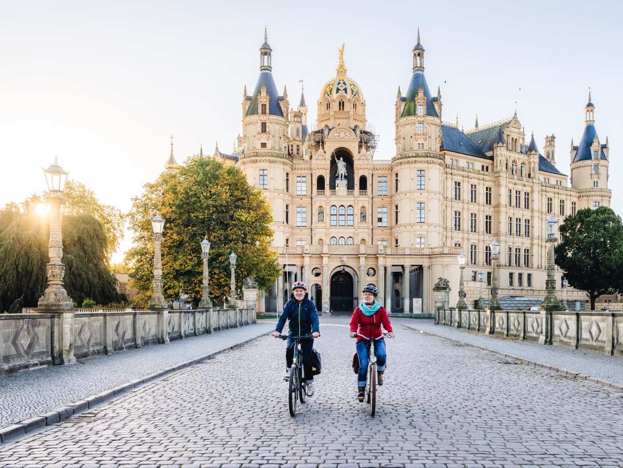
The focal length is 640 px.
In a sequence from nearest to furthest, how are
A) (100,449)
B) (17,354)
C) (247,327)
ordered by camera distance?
(100,449), (17,354), (247,327)

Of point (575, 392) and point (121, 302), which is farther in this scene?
point (121, 302)

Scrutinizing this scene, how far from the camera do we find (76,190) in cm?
6316

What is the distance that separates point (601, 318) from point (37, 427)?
588 inches

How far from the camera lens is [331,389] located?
11.0 m

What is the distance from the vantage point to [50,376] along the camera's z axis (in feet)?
40.1

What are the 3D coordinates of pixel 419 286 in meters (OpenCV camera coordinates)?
(12.66, 6.16, 74.04)

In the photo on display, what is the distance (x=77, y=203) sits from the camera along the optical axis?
2280 inches

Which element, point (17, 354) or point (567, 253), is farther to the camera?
point (567, 253)

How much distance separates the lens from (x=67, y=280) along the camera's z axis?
1397 inches

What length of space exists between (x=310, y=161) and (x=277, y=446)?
7235cm

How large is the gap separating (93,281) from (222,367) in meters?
24.2

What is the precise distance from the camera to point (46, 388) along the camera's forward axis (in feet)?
34.9

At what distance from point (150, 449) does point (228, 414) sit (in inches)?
78.0

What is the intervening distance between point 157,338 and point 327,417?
1513cm

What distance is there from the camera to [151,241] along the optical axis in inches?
1565

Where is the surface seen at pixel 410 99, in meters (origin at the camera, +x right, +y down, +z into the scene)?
(11.88, -16.10, 76.26)

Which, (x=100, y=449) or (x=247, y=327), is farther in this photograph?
(x=247, y=327)

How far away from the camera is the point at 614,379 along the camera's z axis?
11.6 m

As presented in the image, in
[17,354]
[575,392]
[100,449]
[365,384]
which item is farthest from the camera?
[17,354]

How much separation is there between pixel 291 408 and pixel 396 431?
1532 mm

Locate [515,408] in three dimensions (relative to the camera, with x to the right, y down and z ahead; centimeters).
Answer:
(291, 248, 898)

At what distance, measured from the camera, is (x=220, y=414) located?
855 centimetres
